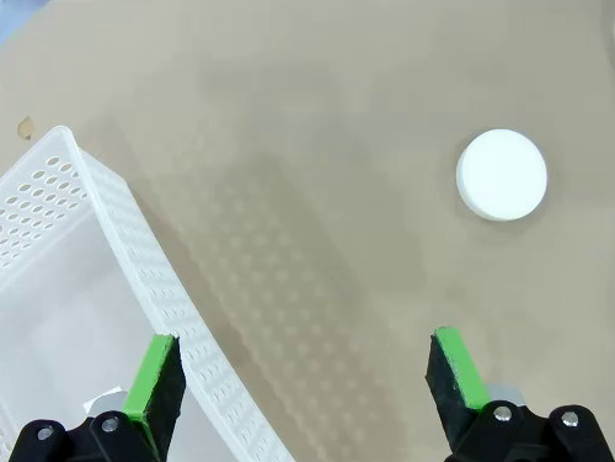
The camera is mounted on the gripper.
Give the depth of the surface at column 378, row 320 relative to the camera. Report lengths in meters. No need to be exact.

Depth: 0.25m.

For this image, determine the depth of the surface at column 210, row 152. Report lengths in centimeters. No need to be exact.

27cm or so.

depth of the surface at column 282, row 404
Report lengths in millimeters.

Estimated at 248mm.

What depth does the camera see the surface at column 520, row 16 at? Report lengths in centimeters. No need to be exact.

26cm or so.

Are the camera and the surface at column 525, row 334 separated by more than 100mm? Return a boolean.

True

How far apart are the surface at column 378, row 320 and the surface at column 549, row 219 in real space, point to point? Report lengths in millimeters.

It comes to 120mm.

